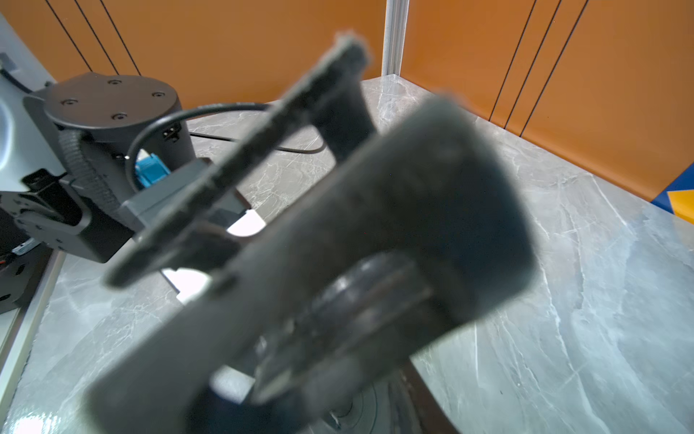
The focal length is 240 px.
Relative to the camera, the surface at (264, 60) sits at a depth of 58 cm.
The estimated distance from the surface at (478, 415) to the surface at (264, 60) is 69 cm.
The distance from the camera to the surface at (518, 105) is 47 cm.
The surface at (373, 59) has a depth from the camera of 70 cm.
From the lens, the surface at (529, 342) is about 21 cm away.
